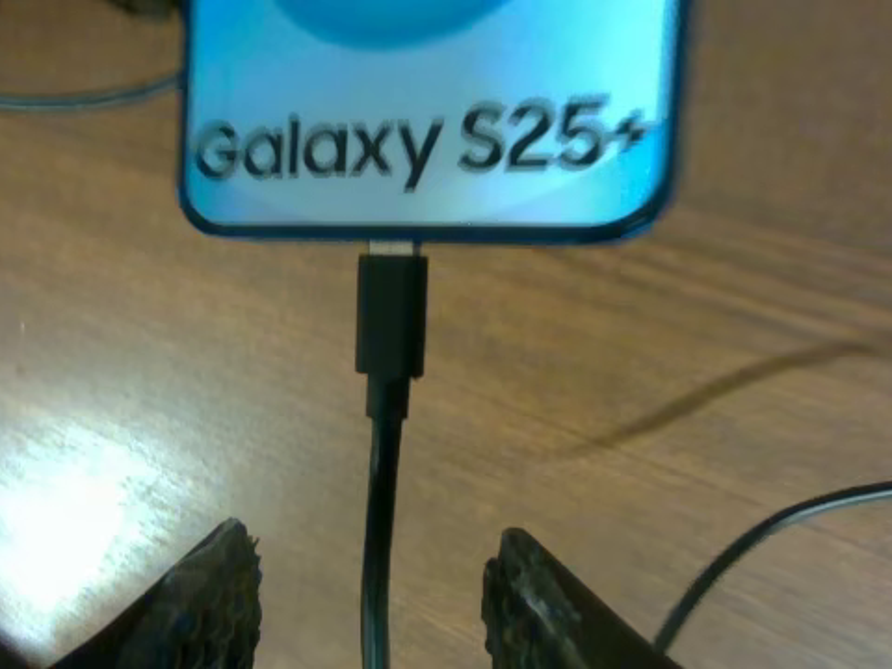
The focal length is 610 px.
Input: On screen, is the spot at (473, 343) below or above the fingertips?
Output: Above.
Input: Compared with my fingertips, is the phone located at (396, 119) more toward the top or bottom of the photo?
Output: Top.
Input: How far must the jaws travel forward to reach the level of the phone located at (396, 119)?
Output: About 20 mm.
